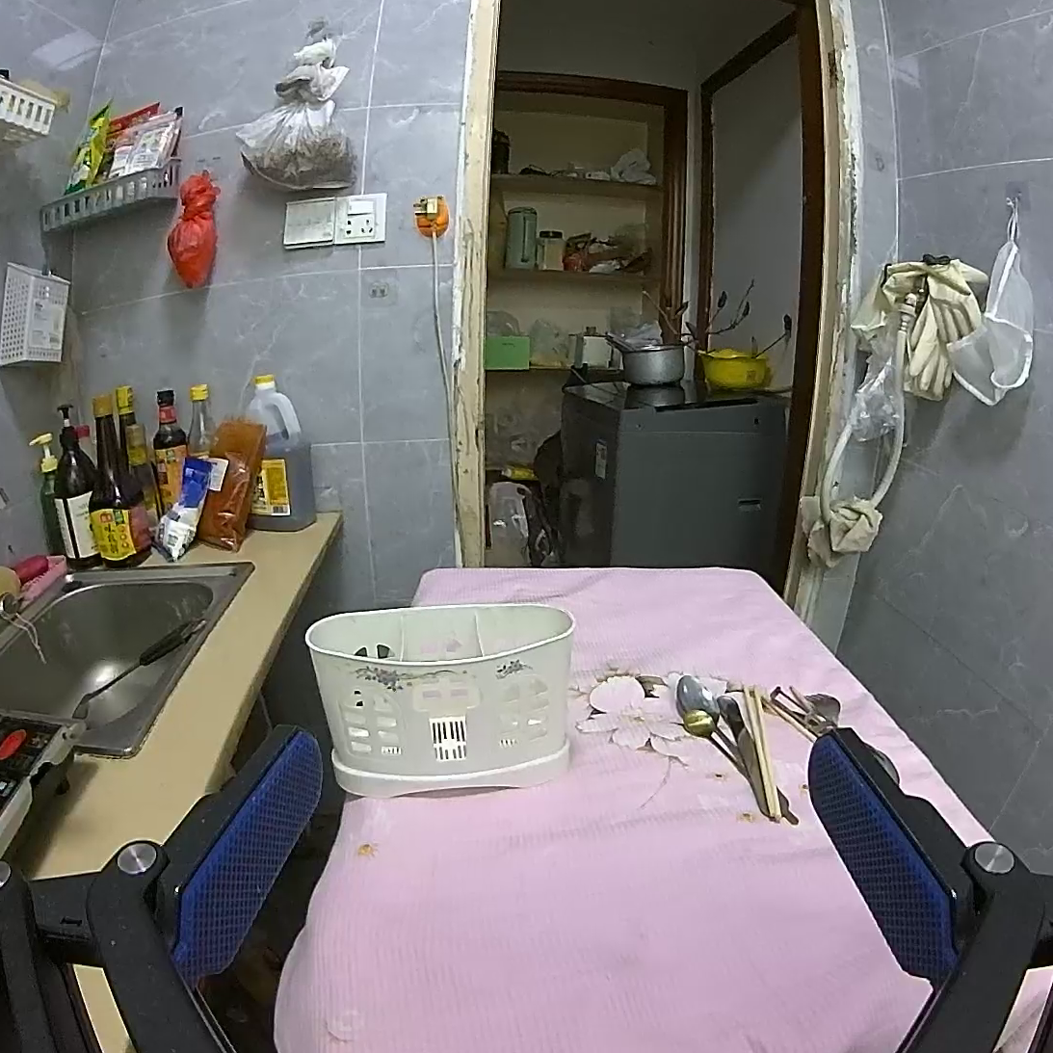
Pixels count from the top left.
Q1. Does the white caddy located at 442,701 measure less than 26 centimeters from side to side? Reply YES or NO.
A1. YES

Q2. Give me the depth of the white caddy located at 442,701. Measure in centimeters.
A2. Close to 38 centimeters.

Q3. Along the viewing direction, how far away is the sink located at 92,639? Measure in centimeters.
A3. The camera is 68 centimeters from the sink located at 92,639.

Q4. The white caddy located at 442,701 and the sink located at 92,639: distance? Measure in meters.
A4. Around 0.69 meters, point to point.

